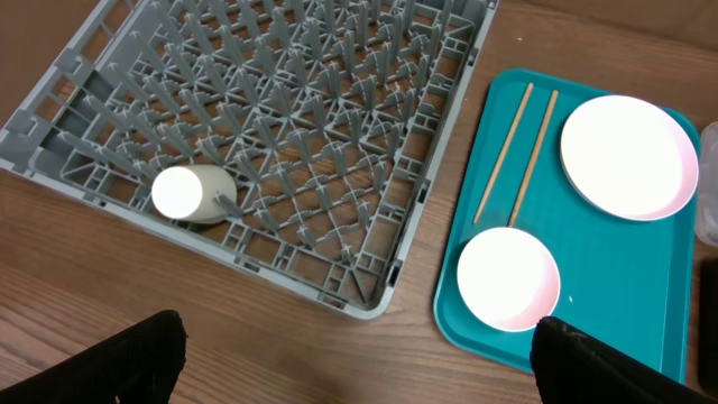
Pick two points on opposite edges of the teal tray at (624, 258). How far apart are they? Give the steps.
Physical size ≈ 30.3 cm
Opposite edges: (458, 205), (691, 258)
Size in pixels = √((691 − 458)² + (258 − 205)²) = 239 px
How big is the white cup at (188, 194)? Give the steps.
Physical size ≈ 9.8 cm
Opposite edges: (152, 194), (237, 194)
Size in pixels = 237 − 152 = 85 px
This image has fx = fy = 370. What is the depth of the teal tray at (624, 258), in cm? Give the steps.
Depth = focal length × physical size / size in pixels = 370 × 30.3 / 239 = 46.9 cm
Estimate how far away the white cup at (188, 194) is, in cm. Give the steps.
Depth = focal length × physical size / size in pixels = 370 × 9.8 / 85 = 42.7 cm
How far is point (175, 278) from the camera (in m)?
0.47
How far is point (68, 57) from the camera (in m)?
0.45
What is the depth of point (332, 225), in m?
0.48
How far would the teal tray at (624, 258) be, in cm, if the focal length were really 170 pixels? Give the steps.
Depth = focal length × physical size / size in pixels = 170 × 30.3 / 239 = 21.6 cm
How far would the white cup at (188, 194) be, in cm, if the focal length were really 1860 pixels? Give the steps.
Depth = focal length × physical size / size in pixels = 1860 × 9.8 / 85 = 214.4 cm
